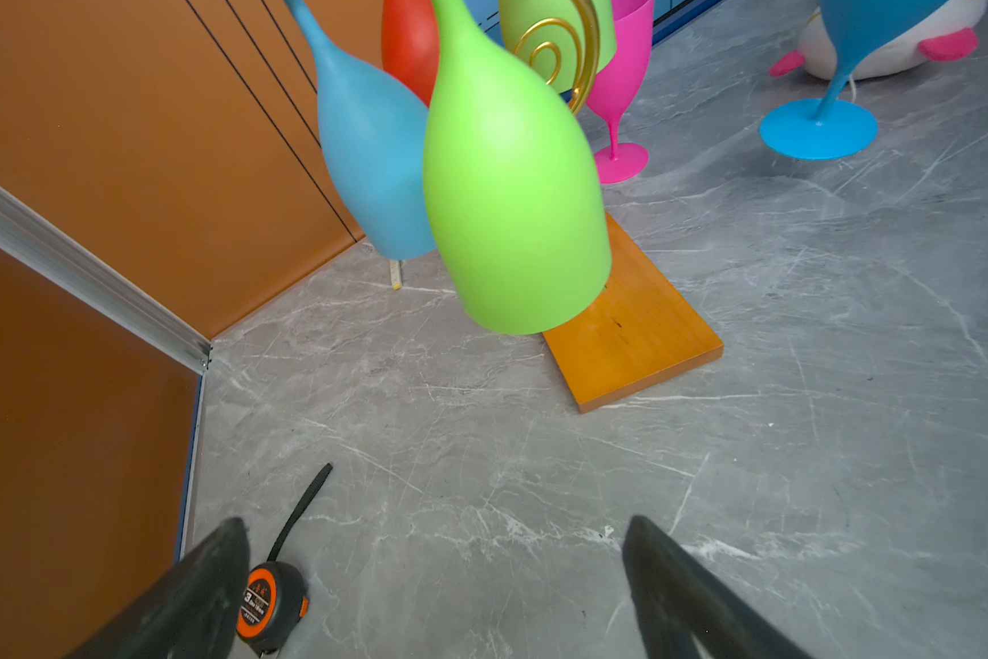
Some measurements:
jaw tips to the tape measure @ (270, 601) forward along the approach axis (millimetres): 127
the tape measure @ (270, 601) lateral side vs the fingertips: left
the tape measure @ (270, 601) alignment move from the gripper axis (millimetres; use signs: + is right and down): (-136, 249)
